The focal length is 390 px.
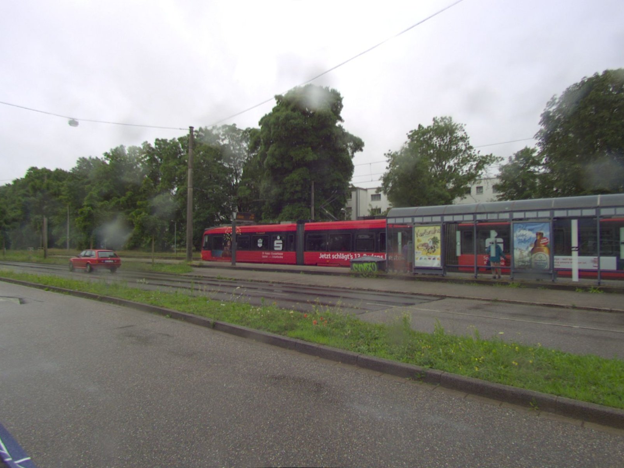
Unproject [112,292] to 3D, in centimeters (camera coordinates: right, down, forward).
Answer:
(-540, 154, 1036)

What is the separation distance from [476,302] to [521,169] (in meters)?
50.9

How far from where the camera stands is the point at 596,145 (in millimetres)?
37891

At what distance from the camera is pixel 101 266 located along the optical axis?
873 inches

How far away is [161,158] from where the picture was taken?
61.7m

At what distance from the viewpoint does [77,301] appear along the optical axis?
399 inches

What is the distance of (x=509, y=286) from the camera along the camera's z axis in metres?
14.5

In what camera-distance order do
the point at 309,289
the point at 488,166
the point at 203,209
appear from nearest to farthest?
the point at 309,289, the point at 203,209, the point at 488,166

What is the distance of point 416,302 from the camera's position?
1706 centimetres

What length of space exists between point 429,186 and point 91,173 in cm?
5576

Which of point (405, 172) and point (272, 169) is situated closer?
point (272, 169)

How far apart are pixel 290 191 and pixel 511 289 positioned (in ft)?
92.2

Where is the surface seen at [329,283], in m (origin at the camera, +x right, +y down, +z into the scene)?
(0.76, 2.07, 16.86)

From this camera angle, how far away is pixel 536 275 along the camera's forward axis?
47.3 ft

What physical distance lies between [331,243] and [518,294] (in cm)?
1522

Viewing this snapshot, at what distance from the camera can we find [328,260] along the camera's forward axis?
1068 inches

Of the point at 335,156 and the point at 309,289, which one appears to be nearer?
the point at 309,289

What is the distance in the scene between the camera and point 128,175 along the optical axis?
230 feet

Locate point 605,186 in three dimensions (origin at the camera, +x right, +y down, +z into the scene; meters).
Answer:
(27.05, -4.27, 36.84)

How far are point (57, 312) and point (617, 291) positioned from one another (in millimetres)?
15869

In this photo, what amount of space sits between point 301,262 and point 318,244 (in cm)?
252

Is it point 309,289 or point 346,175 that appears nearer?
point 309,289

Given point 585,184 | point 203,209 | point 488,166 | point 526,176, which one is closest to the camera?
point 585,184
